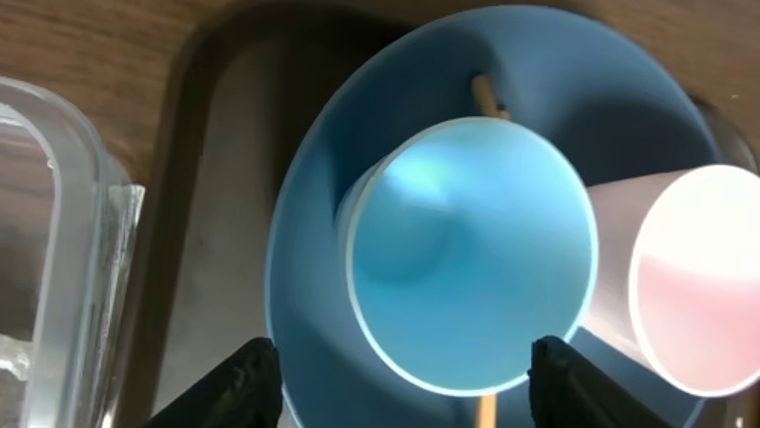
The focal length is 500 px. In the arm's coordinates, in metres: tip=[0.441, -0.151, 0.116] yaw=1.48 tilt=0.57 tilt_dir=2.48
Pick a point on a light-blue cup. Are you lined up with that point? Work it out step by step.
Light-blue cup: pixel (466, 248)
Going straight down, the gripper lands at: (349, 315)
Gap right in the picture ≈ 0.064 m
Gap up in the picture ≈ 0.009 m
Picture right, in the arm's axes = (cos(yaw), sin(yaw)) = (cos(1.48), sin(1.48)) = (0.091, 0.996)
Picture up, in the arm's axes = (-sin(yaw), cos(yaw)) = (-0.996, 0.091)
Move = gap right × picture right + gap up × picture up = 0.064 × (0.091, 0.996) + 0.009 × (-0.996, 0.091) = (-0.003, 0.065) m
Goal = tip + move = (0.441, -0.151) + (-0.003, 0.065) = (0.438, -0.086) m
Length of the move = √((-0.003)² + 0.065²) = 0.065 m
Lined up (within 0.02 m)? 0.065 ≥ 0.02, so no
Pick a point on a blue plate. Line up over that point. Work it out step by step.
Blue plate: pixel (309, 256)
Going straight down, the gripper lands at: (349, 315)
Gap right in the picture ≈ -0.001 m
Gap up in the picture ≈ 0.008 m
Picture right, in the arm's axes = (cos(yaw), sin(yaw)) = (cos(1.48), sin(1.48)) = (0.091, 0.996)
Picture up, in the arm's axes = (-sin(yaw), cos(yaw)) = (-0.996, 0.091)
Move = gap right × picture right + gap up × picture up = -0.001 × (0.091, 0.996) + 0.008 × (-0.996, 0.091) = (-0.008, 0.000) m
Goal = tip + move = (0.441, -0.151) + (-0.008, 0.000) = (0.433, -0.151) m
Length of the move = √((-0.008)² + 0.000²) = 0.008 m
Lined up to begin with (within 0.02 m)? 0.008 < 0.02, so yes
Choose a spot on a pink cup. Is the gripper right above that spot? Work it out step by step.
Pink cup: pixel (708, 278)
Going straight down, the gripper lands at: (349, 315)
Gap right in the picture ≈ 0.136 m
Gap up in the picture ≈ 0.001 m
Picture right, in the arm's axes = (cos(yaw), sin(yaw)) = (cos(1.48), sin(1.48)) = (0.091, 0.996)
Picture up, in the arm's axes = (-sin(yaw), cos(yaw)) = (-0.996, 0.091)
Move = gap right × picture right + gap up × picture up = 0.136 × (0.091, 0.996) + 0.001 × (-0.996, 0.091) = (0.011, 0.136) m
Goal = tip + move = (0.441, -0.151) + (0.011, 0.136) = (0.452, -0.015) m
Length of the move = √(0.011² + 0.136²) = 0.136 m
Lined up (within 0.02 m)? 0.136 ≥ 0.02, so no
